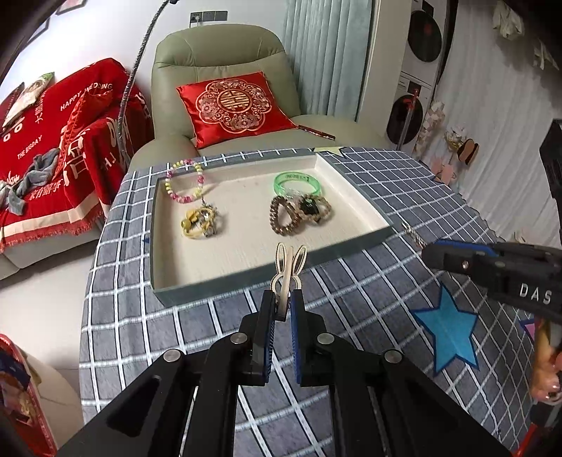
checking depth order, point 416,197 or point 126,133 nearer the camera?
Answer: point 416,197
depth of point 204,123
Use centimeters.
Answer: 69.8
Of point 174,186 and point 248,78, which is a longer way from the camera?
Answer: point 248,78
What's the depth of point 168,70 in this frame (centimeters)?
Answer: 67.8
